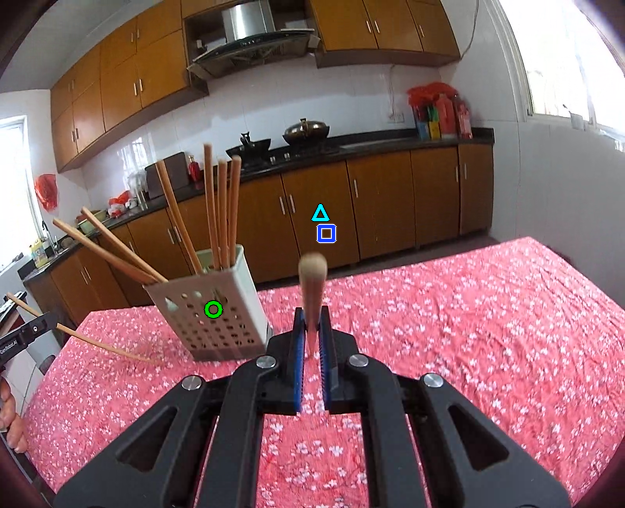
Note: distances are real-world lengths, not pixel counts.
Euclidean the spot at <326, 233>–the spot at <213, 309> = 126 cm
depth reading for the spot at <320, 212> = 143 cm
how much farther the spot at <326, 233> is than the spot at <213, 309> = 123 cm
